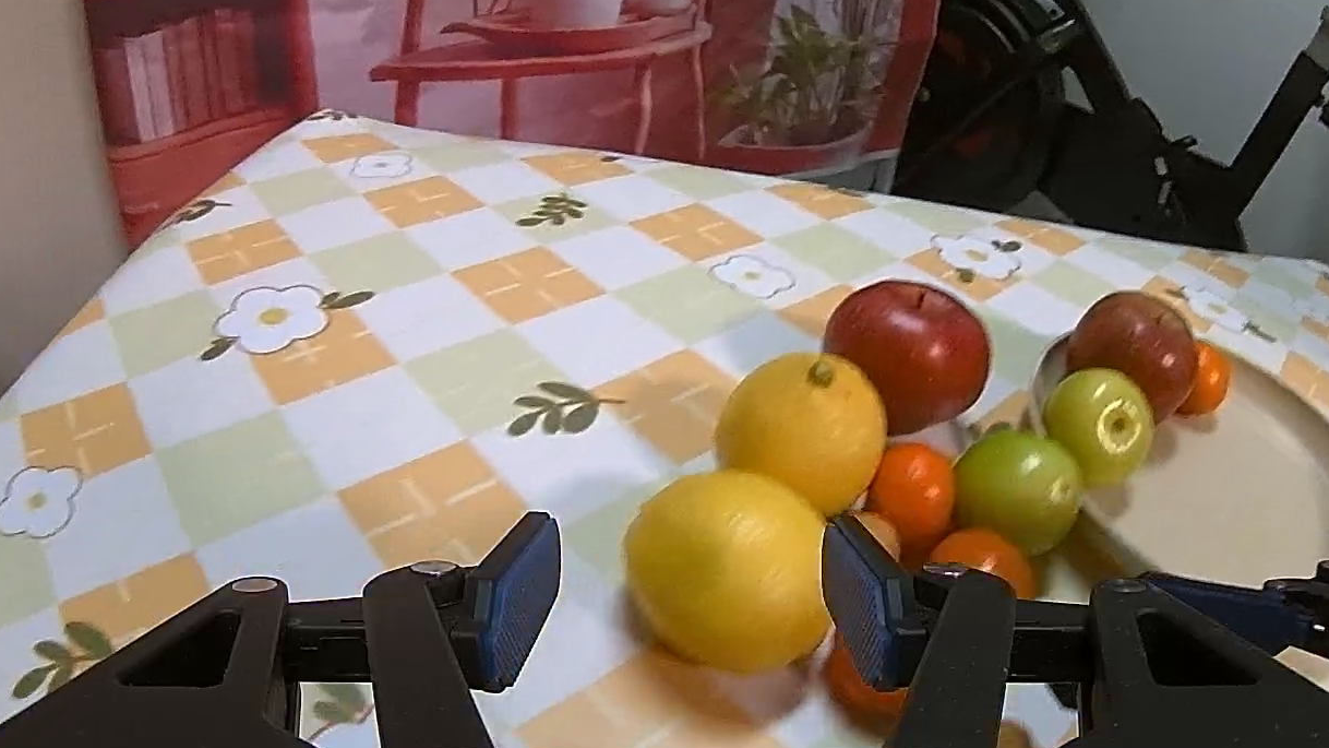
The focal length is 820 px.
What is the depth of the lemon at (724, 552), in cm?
22.6
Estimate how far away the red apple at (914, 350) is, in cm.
31.7
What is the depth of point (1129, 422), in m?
0.282
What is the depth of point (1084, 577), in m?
0.268
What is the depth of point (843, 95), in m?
1.253
